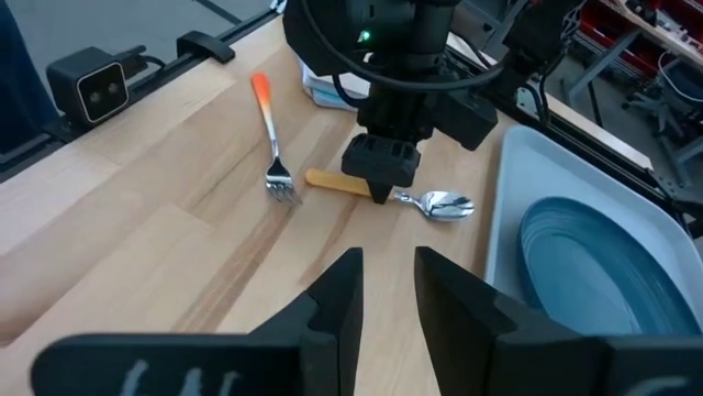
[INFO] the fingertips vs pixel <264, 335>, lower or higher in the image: higher
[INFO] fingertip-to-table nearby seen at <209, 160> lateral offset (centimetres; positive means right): -14
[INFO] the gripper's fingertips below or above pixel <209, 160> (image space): below
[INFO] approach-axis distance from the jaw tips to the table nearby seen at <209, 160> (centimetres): 22
